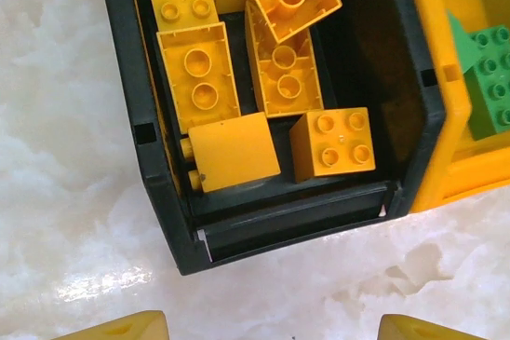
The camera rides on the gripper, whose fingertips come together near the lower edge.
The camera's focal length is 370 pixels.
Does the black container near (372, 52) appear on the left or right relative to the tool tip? Right
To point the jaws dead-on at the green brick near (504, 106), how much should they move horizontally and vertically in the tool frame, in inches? Right by 5.5 in, up by 1.0 in
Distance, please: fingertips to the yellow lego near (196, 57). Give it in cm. About 13.9 cm
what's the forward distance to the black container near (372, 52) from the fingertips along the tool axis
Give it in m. About 0.116 m
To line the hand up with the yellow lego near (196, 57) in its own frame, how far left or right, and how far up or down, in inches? Left by 1.5 in, up by 2.2 in
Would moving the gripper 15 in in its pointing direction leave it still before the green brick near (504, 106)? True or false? False
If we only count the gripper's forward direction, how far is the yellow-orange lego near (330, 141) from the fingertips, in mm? About 103 mm
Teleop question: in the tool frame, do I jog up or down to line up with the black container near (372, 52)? Up
